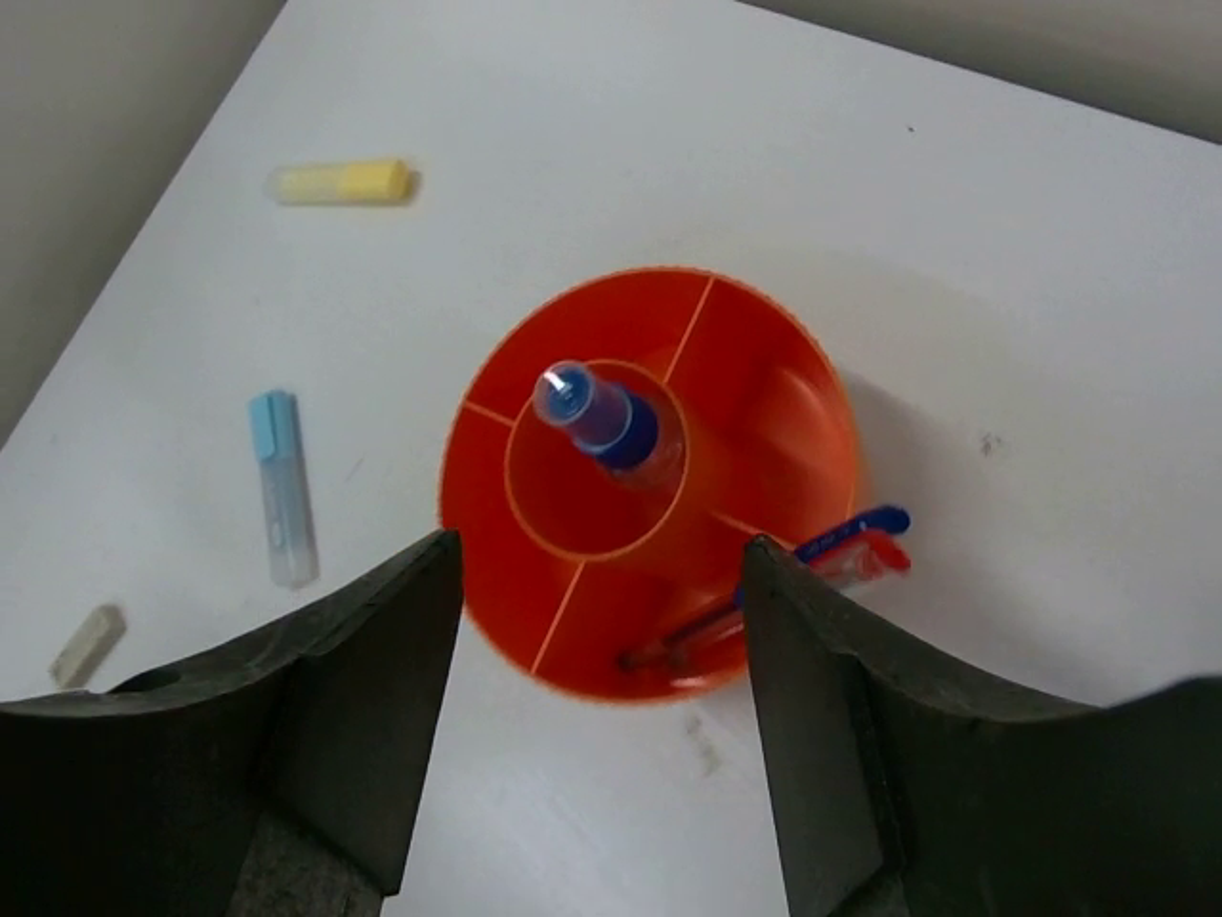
**Edge to edge, how wide is the blue-capped bottle? Reply in plain English.**
The width of the blue-capped bottle is 2.2 centimeters.

**Tell which is farther away: the pot or the yellow stick. Reply in plain English.**
Of the pot and the yellow stick, the one with the larger depth is the yellow stick.

